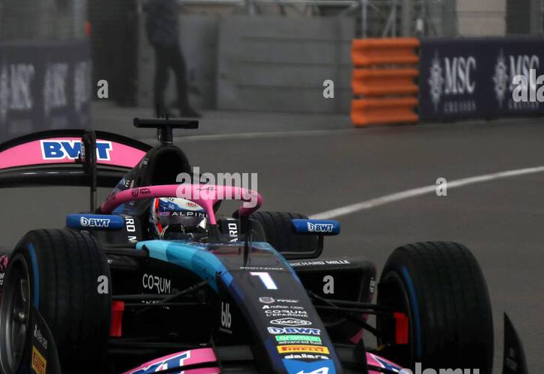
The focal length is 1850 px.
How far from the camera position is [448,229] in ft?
46.7

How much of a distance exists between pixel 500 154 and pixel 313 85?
7311 millimetres

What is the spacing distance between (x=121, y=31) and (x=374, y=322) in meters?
22.8

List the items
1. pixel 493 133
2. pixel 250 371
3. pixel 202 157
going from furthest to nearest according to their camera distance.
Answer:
pixel 493 133 → pixel 202 157 → pixel 250 371

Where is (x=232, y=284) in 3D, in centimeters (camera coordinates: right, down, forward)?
(-16, 38, 720)

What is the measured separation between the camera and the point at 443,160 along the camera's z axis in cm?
2032

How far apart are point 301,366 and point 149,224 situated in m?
1.68

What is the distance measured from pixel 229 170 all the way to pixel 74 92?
201 inches

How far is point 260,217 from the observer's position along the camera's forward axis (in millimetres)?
9048

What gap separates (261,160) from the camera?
65.4 feet

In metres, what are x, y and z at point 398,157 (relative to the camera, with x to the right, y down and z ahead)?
(1.40, -0.32, 20.56)

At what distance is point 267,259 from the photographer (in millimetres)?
7506

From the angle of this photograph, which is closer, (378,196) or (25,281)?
(25,281)

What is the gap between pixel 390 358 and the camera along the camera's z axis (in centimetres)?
772

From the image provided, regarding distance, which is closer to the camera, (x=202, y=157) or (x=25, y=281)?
(x=25, y=281)

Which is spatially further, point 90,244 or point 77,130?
point 77,130

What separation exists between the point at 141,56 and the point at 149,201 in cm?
2170

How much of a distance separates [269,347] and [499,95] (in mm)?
20889

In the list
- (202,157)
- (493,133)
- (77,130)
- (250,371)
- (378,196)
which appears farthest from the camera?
(493,133)

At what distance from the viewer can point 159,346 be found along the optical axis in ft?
24.6

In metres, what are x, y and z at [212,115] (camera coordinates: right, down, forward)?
(-0.89, -1.07, 27.64)

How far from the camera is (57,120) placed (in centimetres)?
2247

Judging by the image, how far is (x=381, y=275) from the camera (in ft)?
25.5
